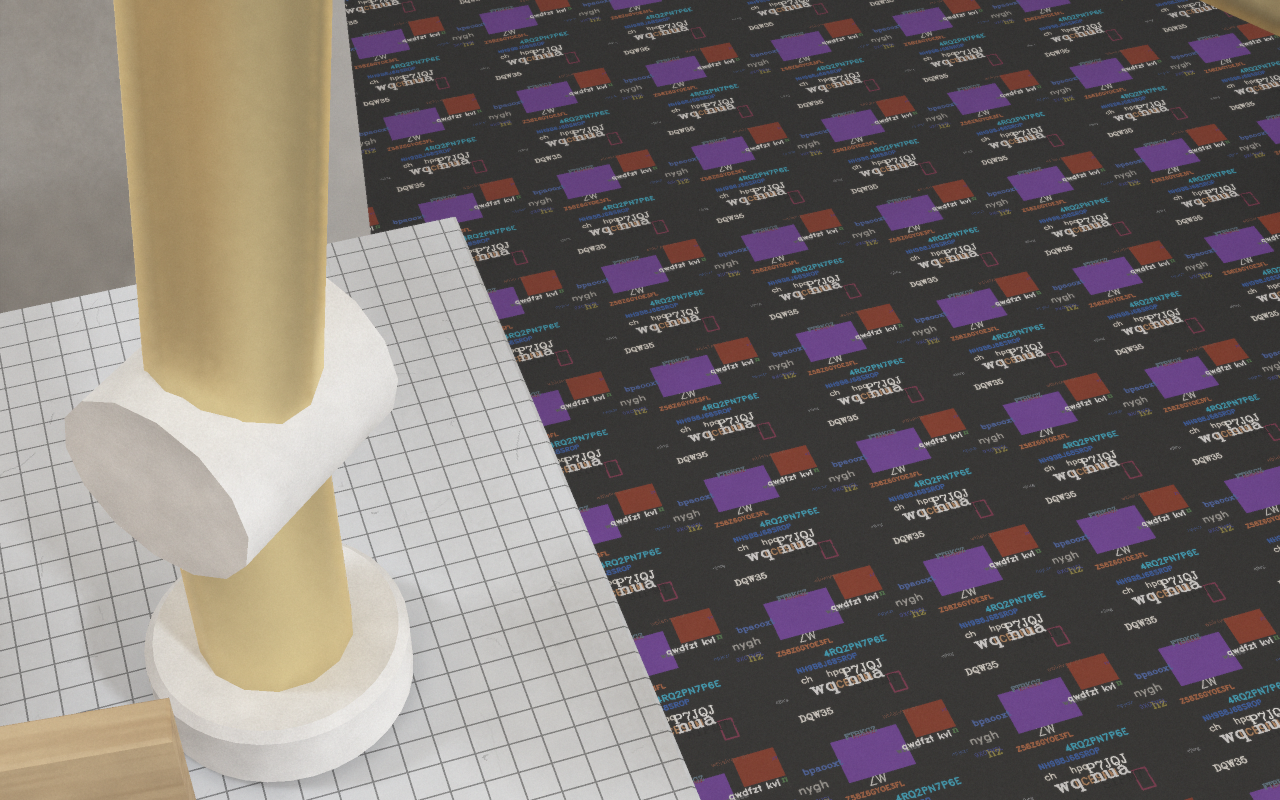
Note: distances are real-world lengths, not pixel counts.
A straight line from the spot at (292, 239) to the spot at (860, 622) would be 121.9 cm long.
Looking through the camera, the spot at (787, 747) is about 172.3 cm away.
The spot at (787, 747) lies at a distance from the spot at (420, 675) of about 88.1 cm.
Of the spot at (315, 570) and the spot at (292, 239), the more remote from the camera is the spot at (315, 570).
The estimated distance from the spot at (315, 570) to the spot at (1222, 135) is 172.2 cm.
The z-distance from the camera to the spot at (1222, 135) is 229.3 cm.
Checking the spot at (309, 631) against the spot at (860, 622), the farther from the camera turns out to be the spot at (860, 622).
